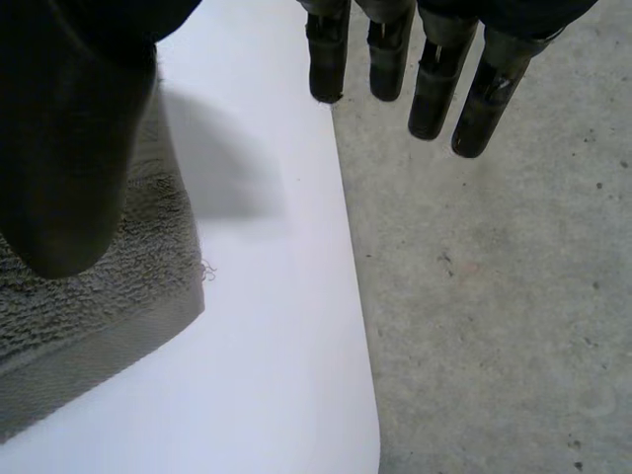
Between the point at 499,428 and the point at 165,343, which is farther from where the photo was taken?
the point at 499,428

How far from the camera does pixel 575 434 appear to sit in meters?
0.404

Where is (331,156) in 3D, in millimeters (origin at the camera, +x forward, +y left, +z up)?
(461, -22, 91)

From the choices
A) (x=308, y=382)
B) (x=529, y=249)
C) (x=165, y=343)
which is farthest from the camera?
(x=529, y=249)

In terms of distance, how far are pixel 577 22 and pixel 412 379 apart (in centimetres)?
41.9

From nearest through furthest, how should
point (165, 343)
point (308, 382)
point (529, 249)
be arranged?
point (165, 343) < point (308, 382) < point (529, 249)

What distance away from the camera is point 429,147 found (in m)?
0.443

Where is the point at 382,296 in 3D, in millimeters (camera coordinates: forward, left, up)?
(475, -85, -77)

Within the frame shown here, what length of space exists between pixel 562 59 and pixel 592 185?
130 millimetres

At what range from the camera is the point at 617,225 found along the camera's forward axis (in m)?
0.378

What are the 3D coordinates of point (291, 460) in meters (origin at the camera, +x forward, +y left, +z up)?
(0.269, 0.014, -0.158)

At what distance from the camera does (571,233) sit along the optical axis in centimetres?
39.4

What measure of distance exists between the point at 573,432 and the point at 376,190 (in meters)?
0.333

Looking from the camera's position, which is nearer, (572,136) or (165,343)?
(165,343)

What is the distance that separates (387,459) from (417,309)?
0.198 m

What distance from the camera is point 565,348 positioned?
0.403m

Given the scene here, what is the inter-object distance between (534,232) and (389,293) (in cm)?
17.1

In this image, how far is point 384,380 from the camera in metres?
0.480

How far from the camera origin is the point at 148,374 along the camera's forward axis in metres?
0.164

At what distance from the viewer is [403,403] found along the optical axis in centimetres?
47.3

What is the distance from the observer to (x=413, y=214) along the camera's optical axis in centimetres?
45.4

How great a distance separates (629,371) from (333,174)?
36.4 centimetres

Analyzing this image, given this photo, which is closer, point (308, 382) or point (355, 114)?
point (308, 382)
